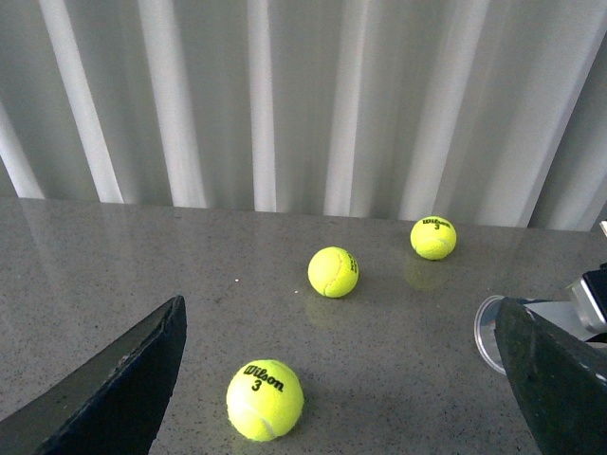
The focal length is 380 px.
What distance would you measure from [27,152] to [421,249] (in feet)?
2.313

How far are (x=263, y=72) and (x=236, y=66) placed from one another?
0.174ft

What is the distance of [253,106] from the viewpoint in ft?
2.001

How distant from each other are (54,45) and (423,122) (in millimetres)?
583

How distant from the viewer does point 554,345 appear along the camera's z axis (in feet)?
0.260

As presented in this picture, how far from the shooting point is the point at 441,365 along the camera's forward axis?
42.5 cm

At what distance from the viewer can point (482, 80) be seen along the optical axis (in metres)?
0.585

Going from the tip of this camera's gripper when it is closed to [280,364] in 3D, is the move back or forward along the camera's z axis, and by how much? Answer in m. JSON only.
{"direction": "forward", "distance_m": 0.245}

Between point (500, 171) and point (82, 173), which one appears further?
point (82, 173)

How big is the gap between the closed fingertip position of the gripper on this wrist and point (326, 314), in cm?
39.4

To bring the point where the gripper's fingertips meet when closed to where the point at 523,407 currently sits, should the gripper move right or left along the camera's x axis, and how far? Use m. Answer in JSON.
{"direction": "right", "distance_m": 0.043}

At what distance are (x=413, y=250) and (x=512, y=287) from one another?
154 mm

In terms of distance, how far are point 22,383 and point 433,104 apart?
0.648 metres

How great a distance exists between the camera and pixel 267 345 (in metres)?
0.437

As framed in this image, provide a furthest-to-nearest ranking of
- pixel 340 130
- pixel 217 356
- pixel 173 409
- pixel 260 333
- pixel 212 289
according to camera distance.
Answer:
pixel 340 130
pixel 212 289
pixel 260 333
pixel 217 356
pixel 173 409

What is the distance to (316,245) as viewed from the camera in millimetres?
630

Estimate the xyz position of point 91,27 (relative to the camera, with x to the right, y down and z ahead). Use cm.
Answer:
(-31.1, -30.3, 55.2)

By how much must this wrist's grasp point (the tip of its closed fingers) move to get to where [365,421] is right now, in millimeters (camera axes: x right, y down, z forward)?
(51, 160, 260)

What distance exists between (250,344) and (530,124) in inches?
22.02

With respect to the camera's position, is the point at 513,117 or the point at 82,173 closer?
the point at 513,117

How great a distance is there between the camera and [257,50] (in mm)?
555

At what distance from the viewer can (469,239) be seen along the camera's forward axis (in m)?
0.676

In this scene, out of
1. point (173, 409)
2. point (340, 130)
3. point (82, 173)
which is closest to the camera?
point (173, 409)

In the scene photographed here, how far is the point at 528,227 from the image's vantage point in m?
0.730

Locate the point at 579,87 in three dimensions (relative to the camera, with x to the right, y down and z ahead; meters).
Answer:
(0.420, -0.221, 0.569)

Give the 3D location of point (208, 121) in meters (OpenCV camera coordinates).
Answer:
(-0.160, -0.188, 0.638)

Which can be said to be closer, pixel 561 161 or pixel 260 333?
pixel 260 333
